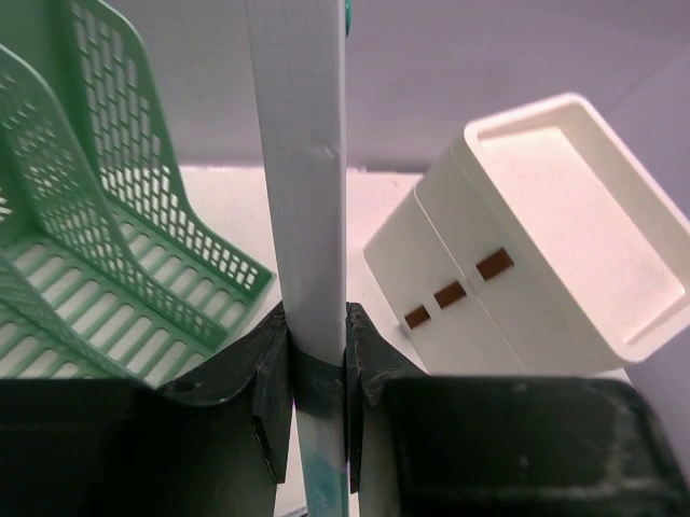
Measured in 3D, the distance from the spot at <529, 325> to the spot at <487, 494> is 0.433 metres.
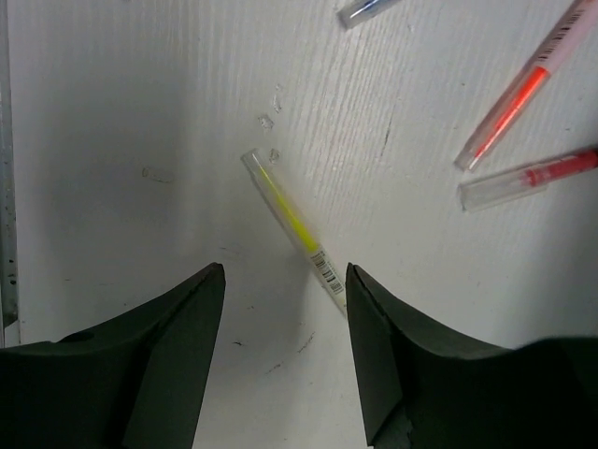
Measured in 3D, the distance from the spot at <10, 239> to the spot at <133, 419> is 0.136 metres.
